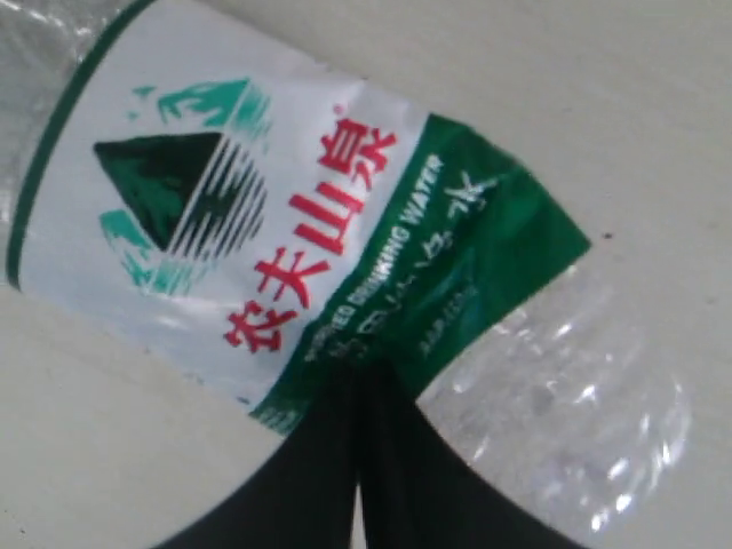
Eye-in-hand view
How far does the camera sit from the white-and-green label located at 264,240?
Roughly 0.093 m.

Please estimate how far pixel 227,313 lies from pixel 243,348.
Roughly 0.007 m.

